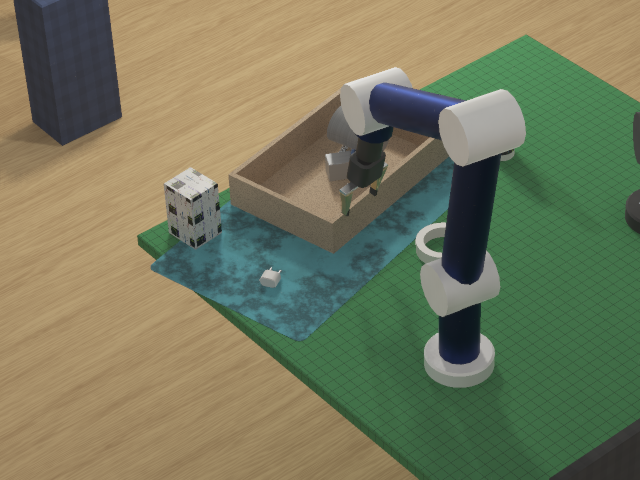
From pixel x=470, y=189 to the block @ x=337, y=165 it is 0.8 metres.
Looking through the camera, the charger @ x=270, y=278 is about 3.8 metres away.
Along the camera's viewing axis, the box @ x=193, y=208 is 3.8 metres out.
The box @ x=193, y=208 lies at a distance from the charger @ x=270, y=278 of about 0.2 metres.
